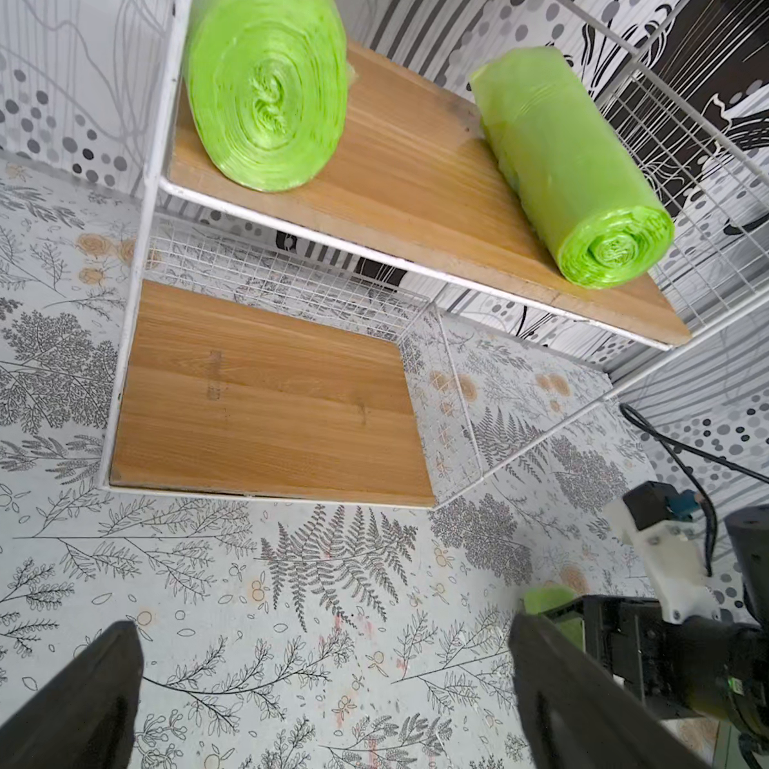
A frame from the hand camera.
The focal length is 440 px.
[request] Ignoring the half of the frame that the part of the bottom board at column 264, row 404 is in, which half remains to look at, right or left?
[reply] Right.
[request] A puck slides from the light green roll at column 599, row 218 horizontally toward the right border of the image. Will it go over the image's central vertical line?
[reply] No.
